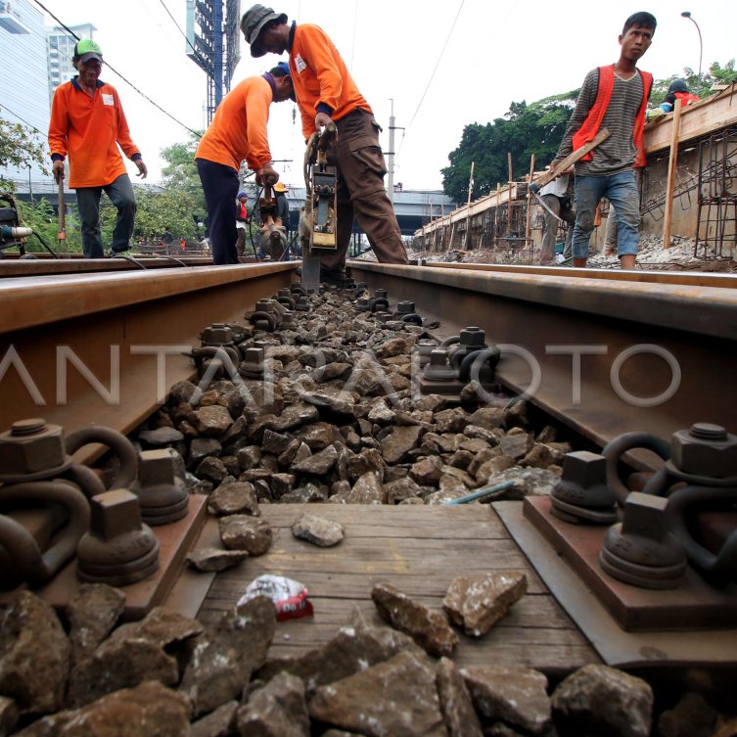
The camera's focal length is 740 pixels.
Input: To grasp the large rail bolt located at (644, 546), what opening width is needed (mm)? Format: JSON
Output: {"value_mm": 69}
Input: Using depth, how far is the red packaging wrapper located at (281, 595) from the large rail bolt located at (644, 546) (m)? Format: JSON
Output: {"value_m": 0.315}
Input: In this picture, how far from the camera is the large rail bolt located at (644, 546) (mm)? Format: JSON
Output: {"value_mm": 629}
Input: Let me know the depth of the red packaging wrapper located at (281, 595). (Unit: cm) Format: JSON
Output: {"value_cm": 64.4}
